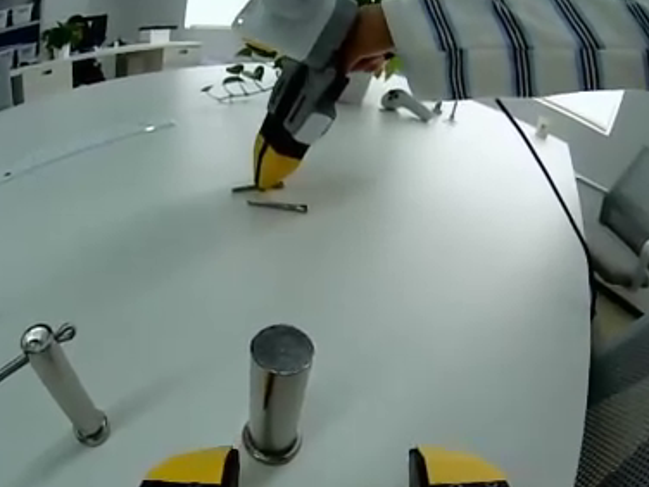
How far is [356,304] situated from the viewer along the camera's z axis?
22.4 cm

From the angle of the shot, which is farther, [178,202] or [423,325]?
[178,202]

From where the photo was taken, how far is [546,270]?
12.37 inches

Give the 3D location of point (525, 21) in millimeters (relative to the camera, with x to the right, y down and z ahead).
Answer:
(140, -162, 195)

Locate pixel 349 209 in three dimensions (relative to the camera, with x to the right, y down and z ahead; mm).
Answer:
(23, -31, 330)

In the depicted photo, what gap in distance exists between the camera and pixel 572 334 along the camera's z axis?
0.779 ft

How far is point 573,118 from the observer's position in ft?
5.680

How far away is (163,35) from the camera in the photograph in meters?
3.071

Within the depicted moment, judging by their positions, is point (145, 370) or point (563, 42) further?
point (563, 42)

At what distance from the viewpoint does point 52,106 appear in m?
0.609

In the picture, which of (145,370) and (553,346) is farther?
(553,346)

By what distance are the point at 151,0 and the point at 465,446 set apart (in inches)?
208.55

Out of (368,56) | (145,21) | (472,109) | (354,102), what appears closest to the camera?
(368,56)

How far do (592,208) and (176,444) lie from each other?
2.119 m

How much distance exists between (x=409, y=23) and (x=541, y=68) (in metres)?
0.099

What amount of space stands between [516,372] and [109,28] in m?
5.743

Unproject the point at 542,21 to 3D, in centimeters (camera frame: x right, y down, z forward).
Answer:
(15.3, -16.4, 19.0)

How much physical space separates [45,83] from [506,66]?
2937 millimetres

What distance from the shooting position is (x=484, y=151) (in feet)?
2.231

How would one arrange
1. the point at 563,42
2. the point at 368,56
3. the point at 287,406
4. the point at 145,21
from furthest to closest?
the point at 145,21
the point at 368,56
the point at 563,42
the point at 287,406

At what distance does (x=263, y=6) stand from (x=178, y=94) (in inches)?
22.03

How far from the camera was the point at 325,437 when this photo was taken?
145 mm

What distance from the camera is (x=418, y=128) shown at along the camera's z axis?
70.6 centimetres
